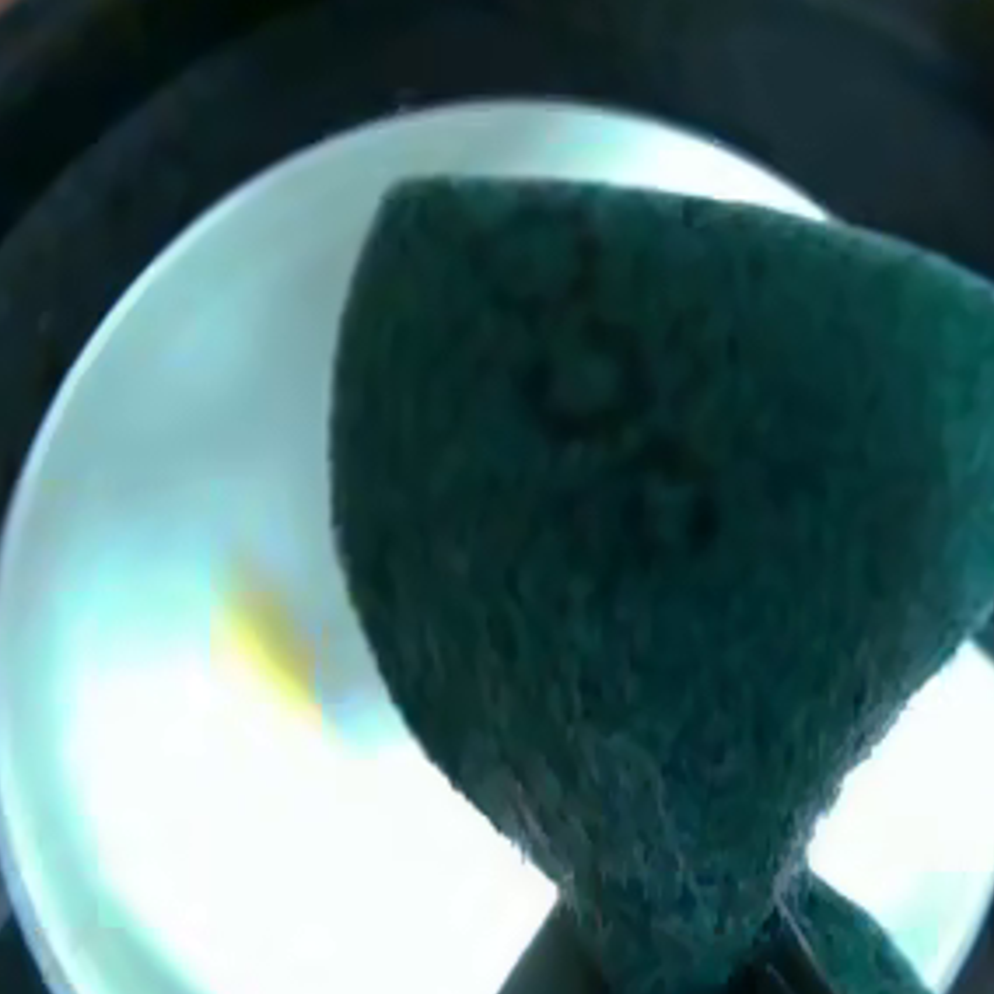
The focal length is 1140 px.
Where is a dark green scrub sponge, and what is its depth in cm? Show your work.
Pixel: (722, 442)
Edge pixels: (595, 964), (799, 222)
Apparent size = √((799 - 595)² + (964 - 222)²) = 770 px
True size ≈ 5.1 cm
Distance = focal length · true size / apparent size = 1140 · 5.1 / 770 = 7.6 cm
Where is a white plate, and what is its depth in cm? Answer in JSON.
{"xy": [281, 904], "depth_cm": 18.0}
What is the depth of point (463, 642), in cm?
7.8
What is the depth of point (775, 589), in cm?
7.4
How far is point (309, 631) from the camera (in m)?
0.185
